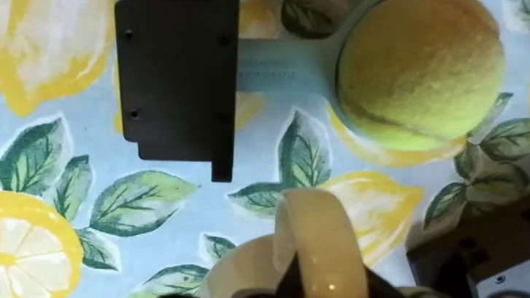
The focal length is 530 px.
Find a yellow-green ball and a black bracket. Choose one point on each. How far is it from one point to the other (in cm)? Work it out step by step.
Yellow-green ball: at (422, 67), depth ≈ 19.8 cm
Black bracket: at (178, 81), depth ≈ 20.9 cm
Offset across the image ≈ 9.1 cm
Depth offset = 20.9 - 19.8 = 1.1 cm
Total distance = √(offset across the image² + depth offset²) = √(9.1² + 1.1²) = 9.2 cm
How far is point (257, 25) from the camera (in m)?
0.25
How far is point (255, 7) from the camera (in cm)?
24.5
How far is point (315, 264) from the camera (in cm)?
14.7
